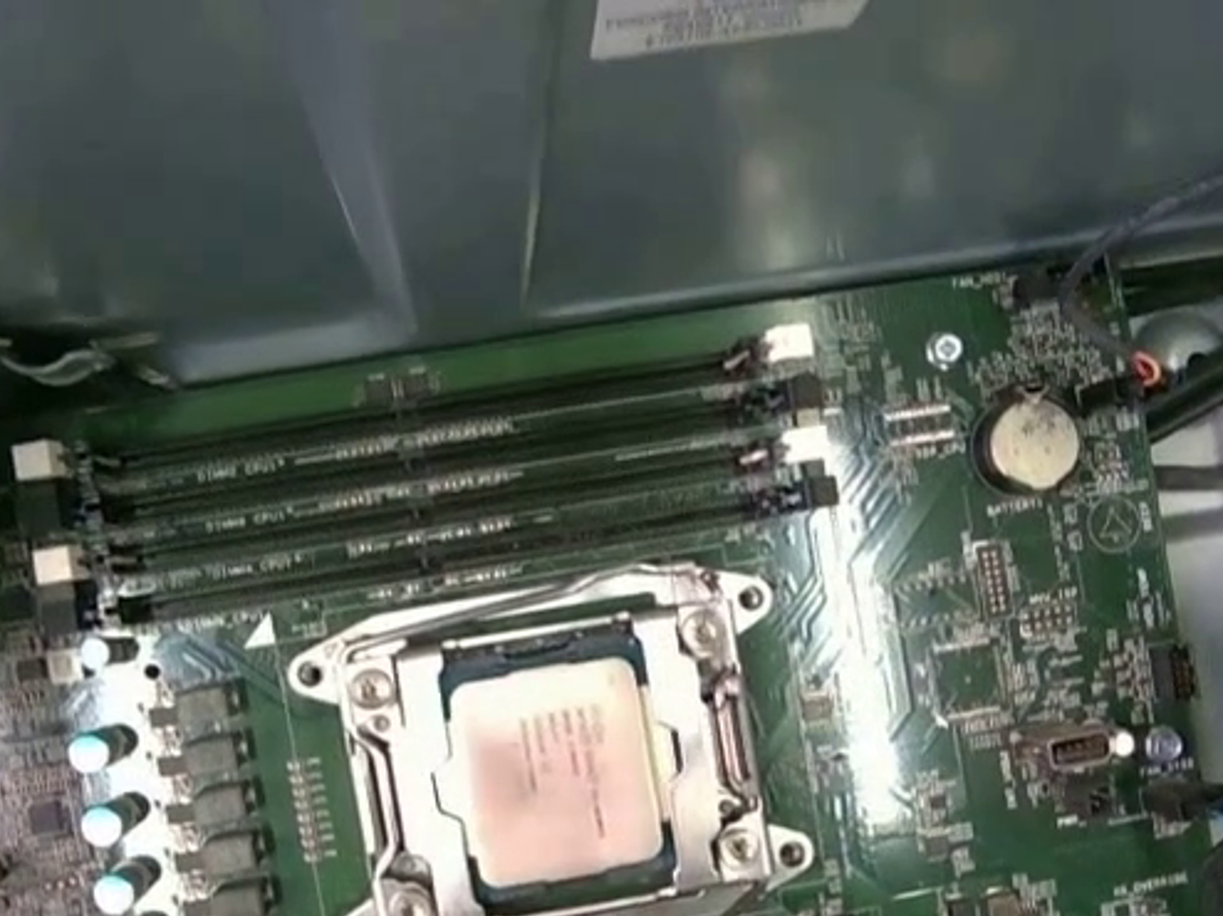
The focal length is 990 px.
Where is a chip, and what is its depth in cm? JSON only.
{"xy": [550, 741], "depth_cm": 20.0}
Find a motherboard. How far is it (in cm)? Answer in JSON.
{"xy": [248, 716], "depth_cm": 20.4}
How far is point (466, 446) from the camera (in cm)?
20.5
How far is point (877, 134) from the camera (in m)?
0.141
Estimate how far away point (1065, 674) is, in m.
0.217
